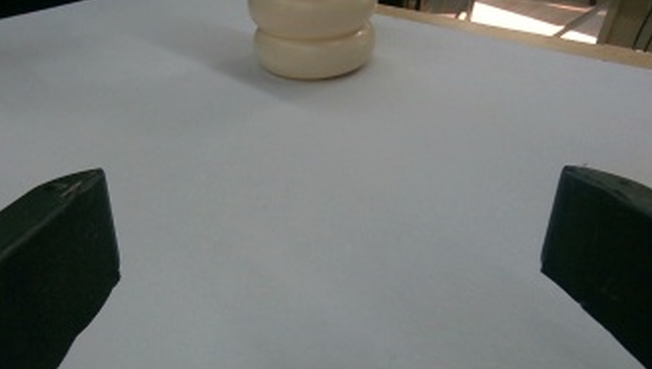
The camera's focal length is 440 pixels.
The surface at [178, 150] — depth? No need to be exact. 27 centimetres.
Is the camera more than 20 centimetres away from the surface at [361, 28]? Yes or no? Yes.
Could you estimate how much farther the surface at [493, 46] is from the camera than the surface at [355, 232]? No need to be exact. 19 centimetres.
The surface at [417, 282] is how far from the camera? No need to be exact. 18 centimetres.
